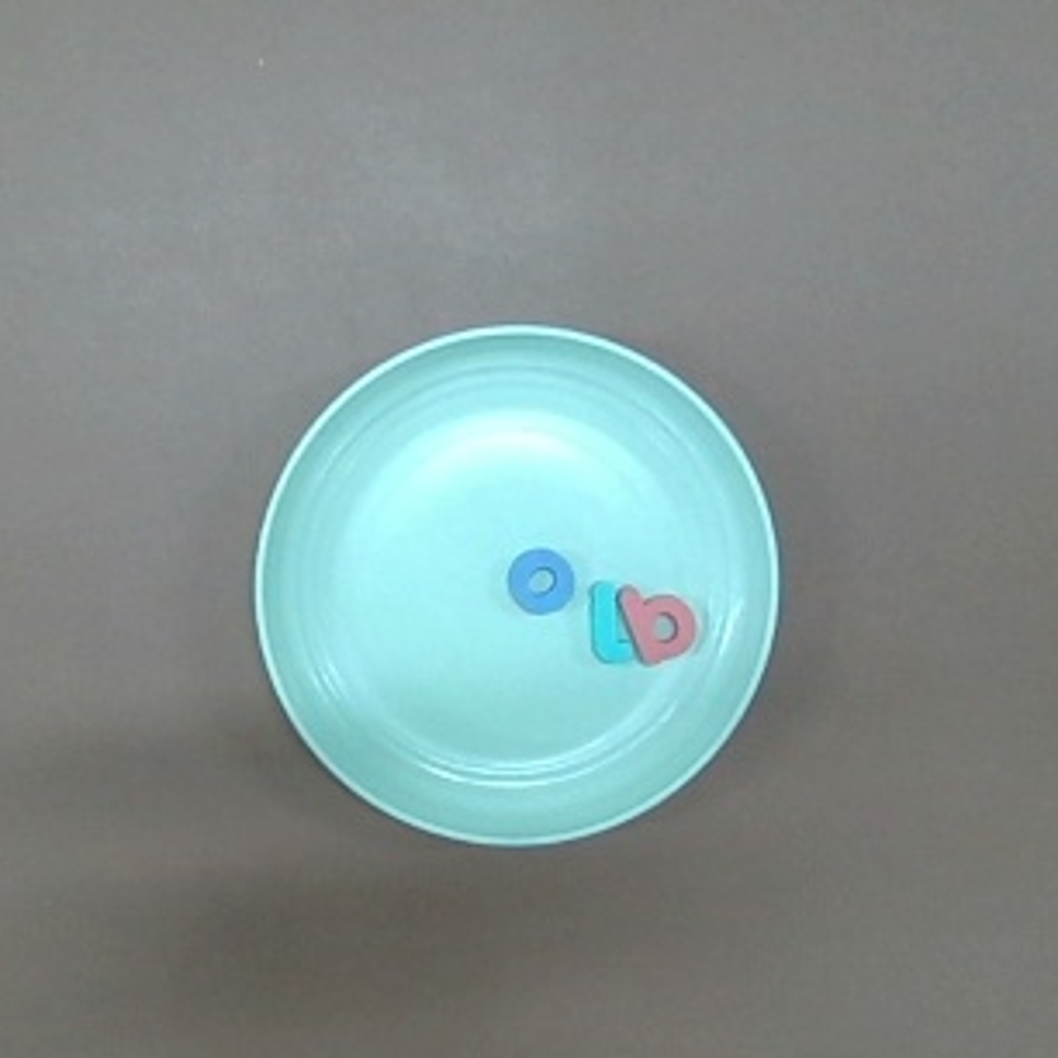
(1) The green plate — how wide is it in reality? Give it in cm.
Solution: 20 centimetres
